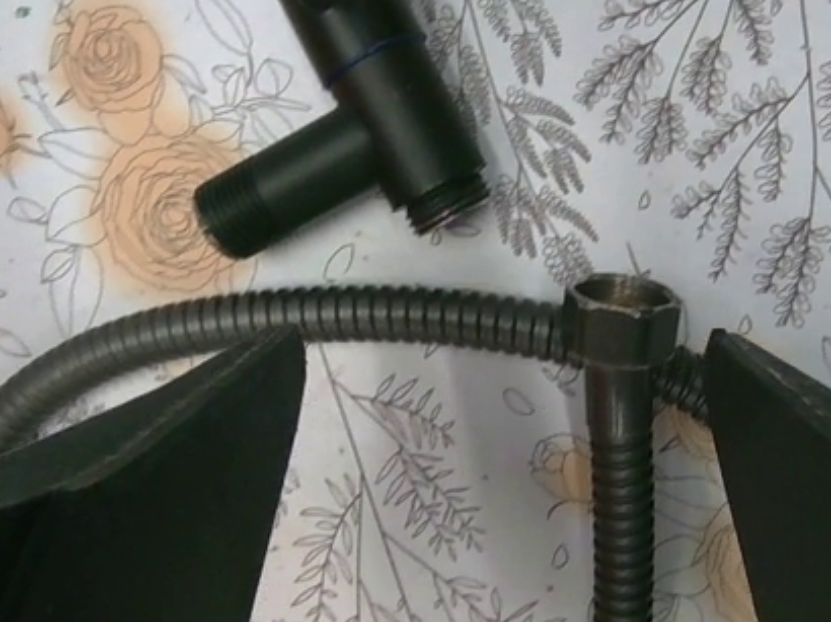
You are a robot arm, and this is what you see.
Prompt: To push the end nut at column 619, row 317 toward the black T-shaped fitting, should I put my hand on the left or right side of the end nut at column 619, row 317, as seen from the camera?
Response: Right.

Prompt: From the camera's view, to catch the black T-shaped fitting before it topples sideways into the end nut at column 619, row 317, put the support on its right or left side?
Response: Right.

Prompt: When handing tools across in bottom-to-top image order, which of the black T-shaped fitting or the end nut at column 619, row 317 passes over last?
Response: The black T-shaped fitting.

